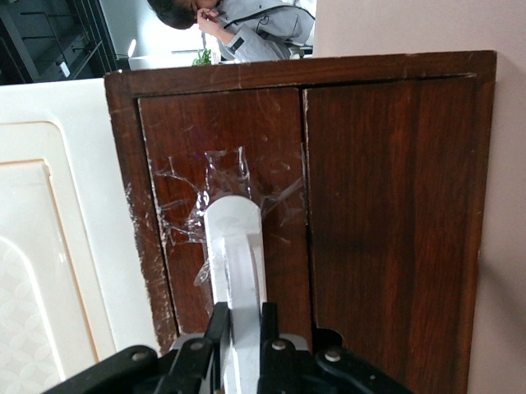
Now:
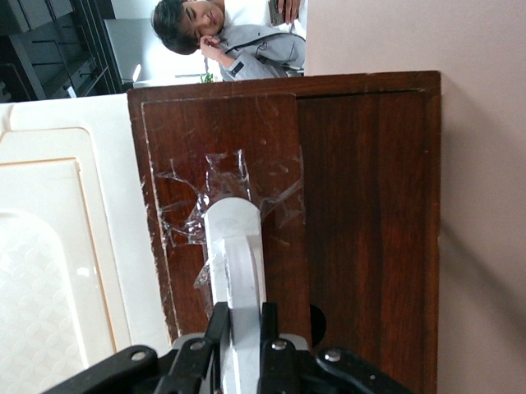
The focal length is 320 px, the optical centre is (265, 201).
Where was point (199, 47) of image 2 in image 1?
[196, 20]
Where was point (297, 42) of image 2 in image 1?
[301, 16]
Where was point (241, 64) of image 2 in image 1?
[241, 40]
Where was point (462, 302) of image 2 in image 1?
[507, 329]
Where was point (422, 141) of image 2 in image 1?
[469, 139]
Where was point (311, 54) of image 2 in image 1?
[321, 29]
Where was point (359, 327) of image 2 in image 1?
[383, 353]
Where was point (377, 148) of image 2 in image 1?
[415, 148]
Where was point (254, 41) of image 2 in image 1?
[255, 14]
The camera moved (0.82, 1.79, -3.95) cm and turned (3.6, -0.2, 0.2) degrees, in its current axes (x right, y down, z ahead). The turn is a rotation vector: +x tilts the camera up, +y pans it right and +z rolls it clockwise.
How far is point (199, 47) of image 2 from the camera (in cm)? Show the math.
Match in image 1: (196, 20)
Lens distortion: small
Without the rotation = (196, 20) rotated by (-3.6, 0.2, -0.2) degrees = (199, 46)
Parallax in y = 46 − 47 = -1 px, too small to triangulate
Depth by eye ≈ 137.3 cm
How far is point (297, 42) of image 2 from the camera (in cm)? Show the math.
Match in image 1: (301, 16)
Lens distortion: small
Without the rotation = (301, 16) rotated by (-3.6, 0.2, -0.2) degrees = (300, 42)
Parallax in x = 300 − 297 = 3 px, too small to triangulate
Depth by eye ≈ 128.3 cm
